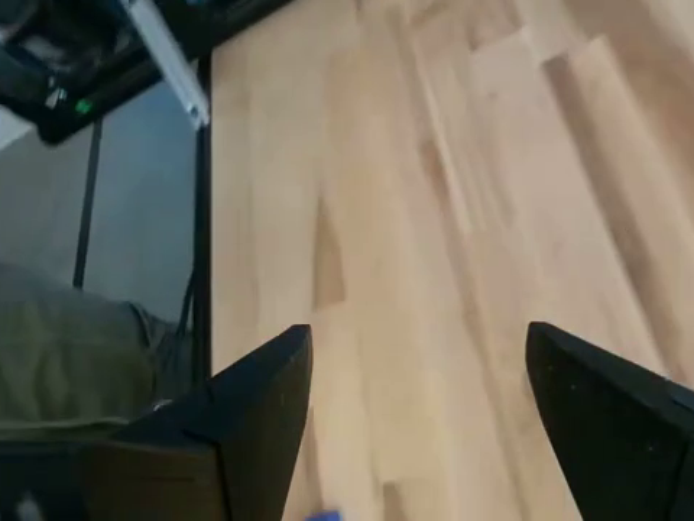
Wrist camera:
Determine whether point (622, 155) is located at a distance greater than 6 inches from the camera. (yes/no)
yes
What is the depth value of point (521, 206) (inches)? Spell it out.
twelve inches
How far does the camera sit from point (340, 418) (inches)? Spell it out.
thirteen inches
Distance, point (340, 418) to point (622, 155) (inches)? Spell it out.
ten inches
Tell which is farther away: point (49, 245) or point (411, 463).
point (49, 245)
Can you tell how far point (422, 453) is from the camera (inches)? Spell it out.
eleven inches
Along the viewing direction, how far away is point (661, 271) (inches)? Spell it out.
ten inches
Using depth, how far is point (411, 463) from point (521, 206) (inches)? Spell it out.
seven inches
